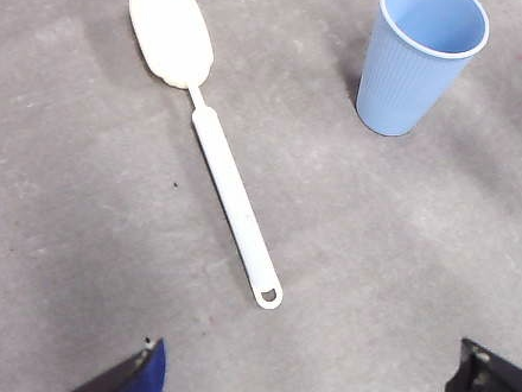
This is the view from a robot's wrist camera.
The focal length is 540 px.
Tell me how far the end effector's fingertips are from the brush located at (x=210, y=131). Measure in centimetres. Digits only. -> 31.0
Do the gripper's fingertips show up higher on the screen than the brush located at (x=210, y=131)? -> no
